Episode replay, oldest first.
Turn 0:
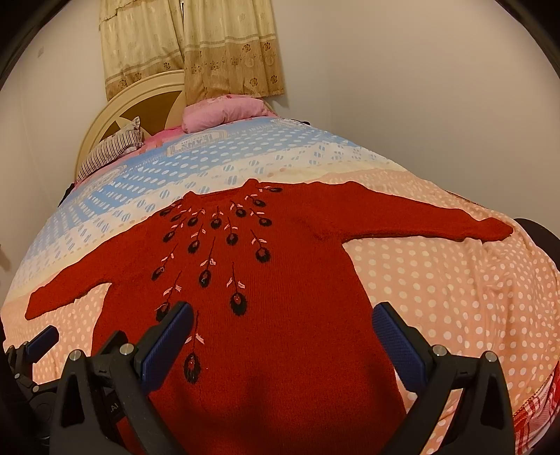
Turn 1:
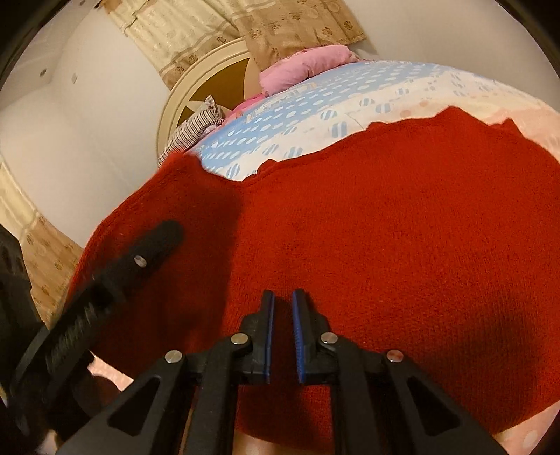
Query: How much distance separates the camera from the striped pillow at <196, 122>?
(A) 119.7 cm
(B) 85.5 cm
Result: A
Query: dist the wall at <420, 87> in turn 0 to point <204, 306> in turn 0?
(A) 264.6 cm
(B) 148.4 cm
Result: B
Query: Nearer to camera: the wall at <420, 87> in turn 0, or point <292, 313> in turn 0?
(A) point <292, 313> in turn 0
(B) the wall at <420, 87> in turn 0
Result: A
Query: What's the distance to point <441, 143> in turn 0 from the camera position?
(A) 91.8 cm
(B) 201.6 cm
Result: A
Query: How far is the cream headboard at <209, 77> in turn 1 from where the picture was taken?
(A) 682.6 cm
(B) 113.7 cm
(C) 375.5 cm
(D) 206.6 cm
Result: B
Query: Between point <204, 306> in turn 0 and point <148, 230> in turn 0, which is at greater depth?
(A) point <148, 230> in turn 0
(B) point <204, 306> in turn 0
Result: A
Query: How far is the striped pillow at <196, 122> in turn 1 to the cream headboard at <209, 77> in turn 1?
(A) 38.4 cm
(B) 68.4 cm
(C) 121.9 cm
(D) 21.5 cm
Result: A
